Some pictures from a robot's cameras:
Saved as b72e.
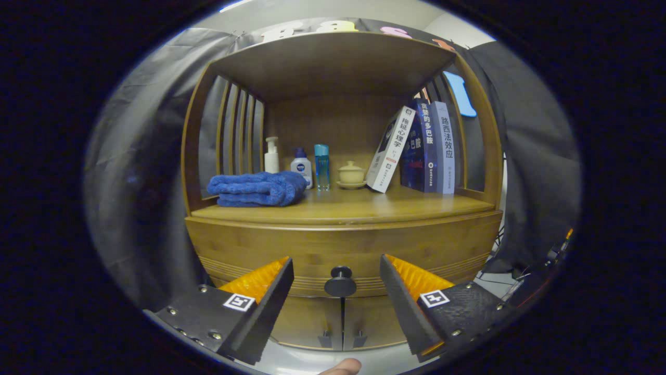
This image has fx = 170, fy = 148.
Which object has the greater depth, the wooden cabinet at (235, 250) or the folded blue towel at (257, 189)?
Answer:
folded blue towel
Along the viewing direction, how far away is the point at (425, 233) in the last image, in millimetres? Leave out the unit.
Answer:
194
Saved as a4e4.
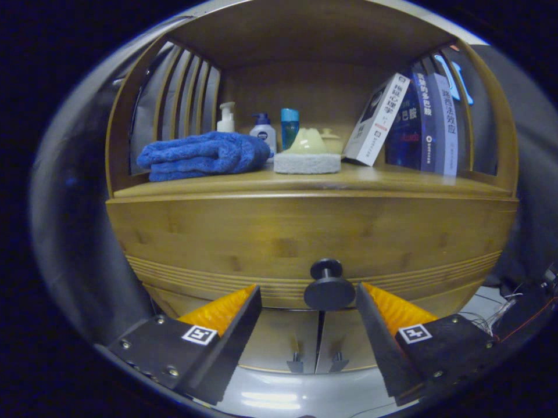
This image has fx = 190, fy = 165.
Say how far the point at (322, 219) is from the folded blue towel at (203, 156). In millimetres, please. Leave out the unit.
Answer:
165
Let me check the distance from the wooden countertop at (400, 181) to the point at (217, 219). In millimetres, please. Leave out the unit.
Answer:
159
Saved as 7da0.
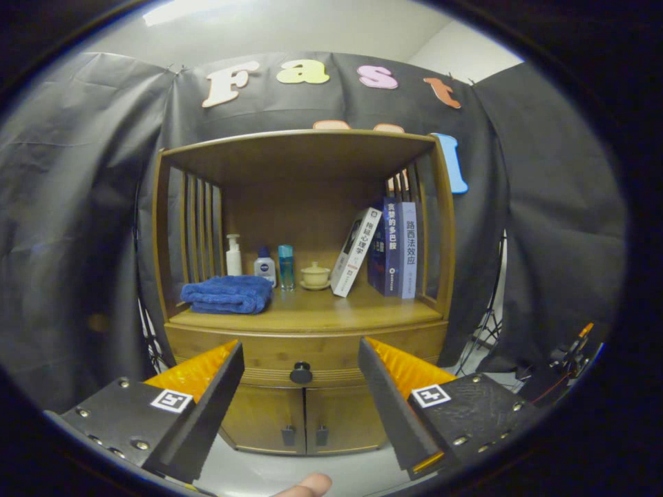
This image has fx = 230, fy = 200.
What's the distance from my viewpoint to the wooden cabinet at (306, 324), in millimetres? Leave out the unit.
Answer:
374
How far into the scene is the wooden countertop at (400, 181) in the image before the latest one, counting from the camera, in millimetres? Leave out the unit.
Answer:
136
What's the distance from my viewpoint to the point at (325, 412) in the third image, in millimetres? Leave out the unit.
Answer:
352
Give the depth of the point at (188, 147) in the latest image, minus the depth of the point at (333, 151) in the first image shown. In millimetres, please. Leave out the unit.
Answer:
-212
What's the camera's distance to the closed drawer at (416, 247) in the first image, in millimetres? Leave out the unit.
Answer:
198
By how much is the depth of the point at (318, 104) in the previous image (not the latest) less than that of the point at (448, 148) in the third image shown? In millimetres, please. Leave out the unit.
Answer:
369
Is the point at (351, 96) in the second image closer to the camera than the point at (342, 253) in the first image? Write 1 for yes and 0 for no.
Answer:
0
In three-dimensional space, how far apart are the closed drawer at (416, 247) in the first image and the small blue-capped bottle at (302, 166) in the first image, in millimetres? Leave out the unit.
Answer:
387
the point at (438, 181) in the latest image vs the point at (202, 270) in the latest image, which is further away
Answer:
point at (202, 270) in the latest image
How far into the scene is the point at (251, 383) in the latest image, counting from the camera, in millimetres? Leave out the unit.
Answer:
334
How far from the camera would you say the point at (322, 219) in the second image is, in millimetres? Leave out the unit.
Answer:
141
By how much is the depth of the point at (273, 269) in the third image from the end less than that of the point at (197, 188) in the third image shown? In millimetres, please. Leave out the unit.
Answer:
359
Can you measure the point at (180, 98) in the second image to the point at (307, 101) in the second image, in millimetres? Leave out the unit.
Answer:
319
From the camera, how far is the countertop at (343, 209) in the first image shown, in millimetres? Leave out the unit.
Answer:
256
